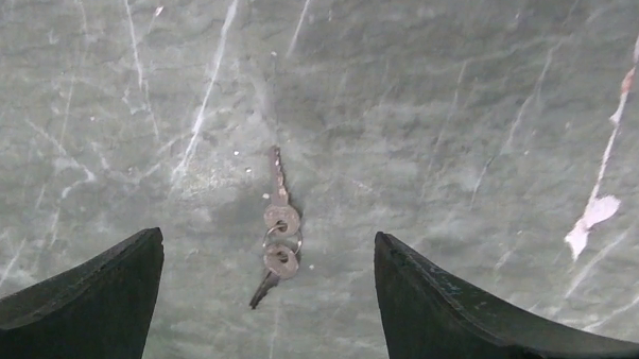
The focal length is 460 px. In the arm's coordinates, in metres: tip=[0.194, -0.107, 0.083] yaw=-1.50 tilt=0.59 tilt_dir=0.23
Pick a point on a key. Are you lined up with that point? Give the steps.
Key: pixel (281, 216)
Where the gripper would land: (289, 174)
Offset right in the image ~ -0.003 m
Offset up in the image ~ -0.021 m
Image right, in the arm's axes = (cos(yaw), sin(yaw)) = (cos(-1.50), sin(-1.50)) = (0.071, -0.997)
Image up, in the arm's axes = (-sin(yaw), cos(yaw)) = (0.997, 0.071)
Move = offset right * image right + offset up * image up = -0.003 * (0.071, -0.997) + (-0.021) * (0.997, 0.071) = (-0.021, 0.002) m
Goal = tip + move = (0.194, -0.107) + (-0.021, 0.002) = (0.173, -0.105) m
Length of the move = sqrt((-0.021)**2 + 0.002**2) = 0.021 m
Lined up (within 0.02 m)? 0.021 >= 0.02, so no
